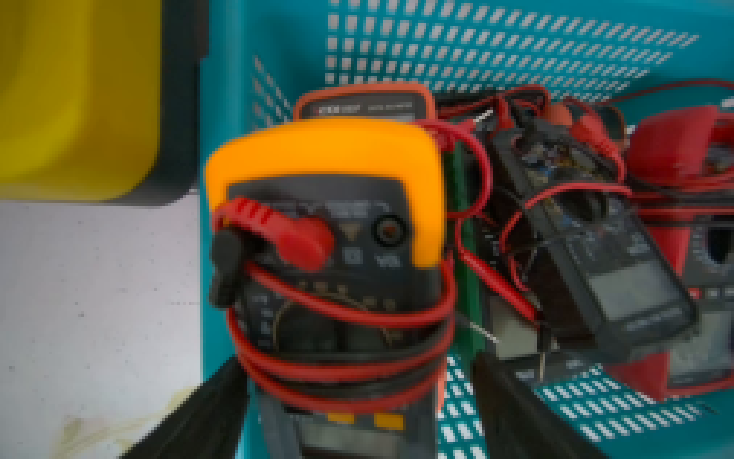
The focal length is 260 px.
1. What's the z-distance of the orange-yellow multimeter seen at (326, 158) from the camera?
61 mm
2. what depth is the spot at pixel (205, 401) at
70 mm
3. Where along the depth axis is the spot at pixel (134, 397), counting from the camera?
186 mm
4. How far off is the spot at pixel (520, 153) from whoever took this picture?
144 mm
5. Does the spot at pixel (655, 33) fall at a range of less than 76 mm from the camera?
No
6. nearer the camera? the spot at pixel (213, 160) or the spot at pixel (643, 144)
The spot at pixel (213, 160)
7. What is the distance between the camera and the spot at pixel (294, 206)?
65 mm
